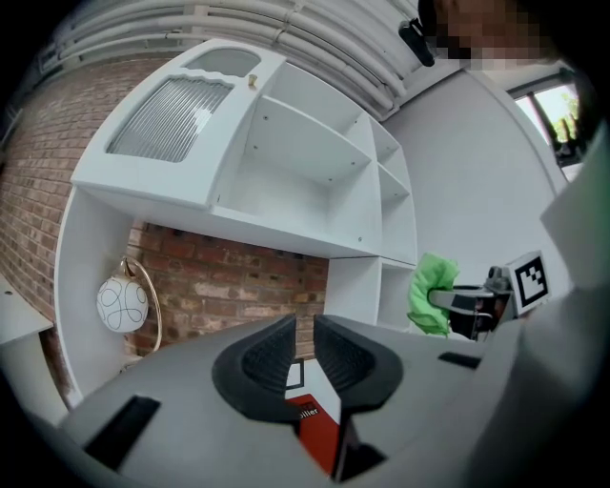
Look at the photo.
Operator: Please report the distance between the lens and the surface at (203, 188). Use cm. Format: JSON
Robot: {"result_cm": 17.4}
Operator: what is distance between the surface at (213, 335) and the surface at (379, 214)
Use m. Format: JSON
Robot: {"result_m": 0.454}
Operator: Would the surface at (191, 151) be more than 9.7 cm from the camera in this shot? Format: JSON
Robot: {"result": true}
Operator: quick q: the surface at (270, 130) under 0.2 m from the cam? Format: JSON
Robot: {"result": false}
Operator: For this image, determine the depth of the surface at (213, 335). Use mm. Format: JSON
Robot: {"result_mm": 65}
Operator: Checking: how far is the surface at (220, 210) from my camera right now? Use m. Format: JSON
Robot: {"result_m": 0.201}
